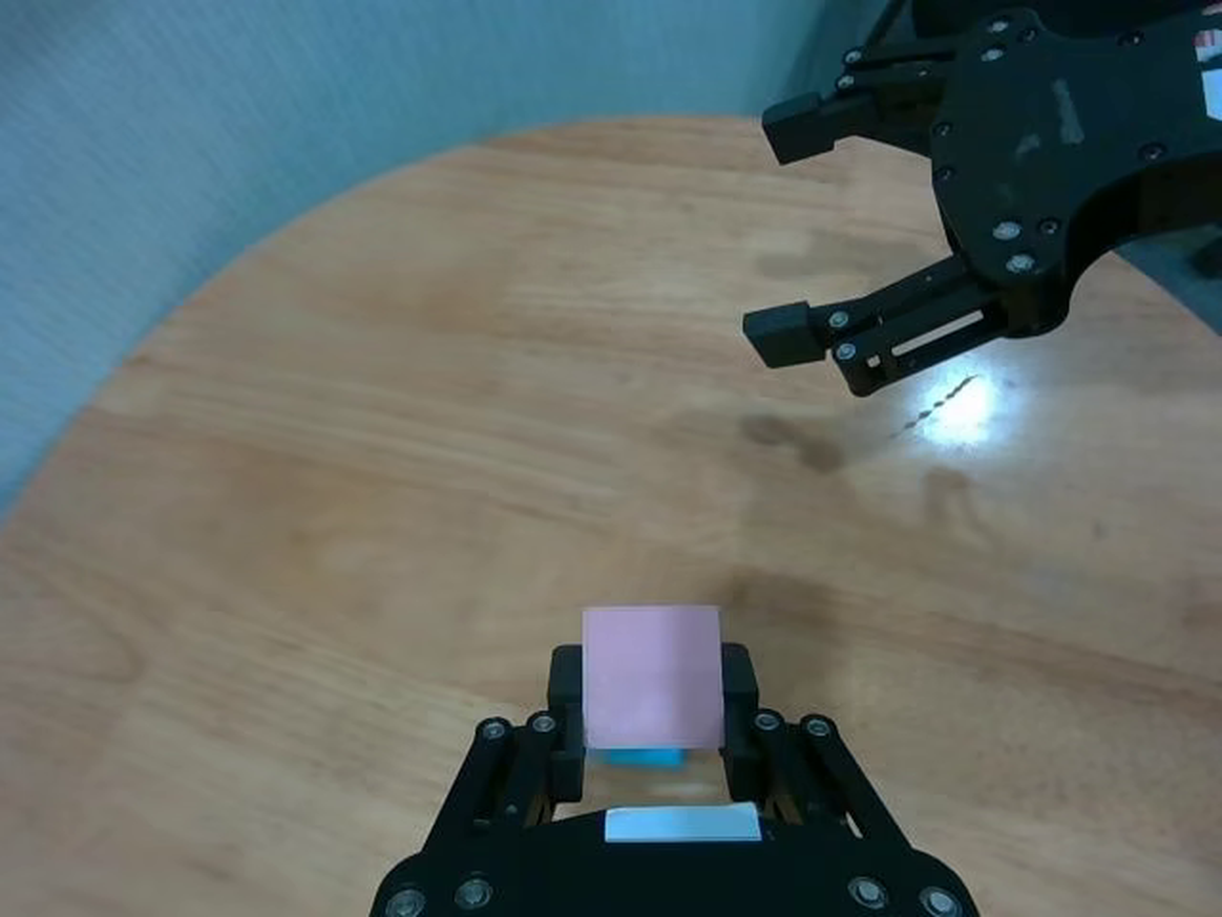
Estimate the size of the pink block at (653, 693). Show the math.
Physical span ≈ 3.0 cm
Edges: (653, 606), (653, 747)
Span in the image = 747 − 606 = 141 px
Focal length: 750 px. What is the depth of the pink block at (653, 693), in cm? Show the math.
Distance from the camera = focal length × physical span ÷ span in the image = 750 × 3.0 ÷ 141 = 16.0 cm
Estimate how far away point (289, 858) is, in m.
0.282
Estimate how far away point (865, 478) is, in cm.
30.4
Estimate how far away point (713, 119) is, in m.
0.384
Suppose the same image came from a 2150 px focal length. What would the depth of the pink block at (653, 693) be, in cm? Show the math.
Distance from the camera = focal length × physical span ÷ span in the image = 2150 × 3.0 ÷ 141 = 45.7 cm
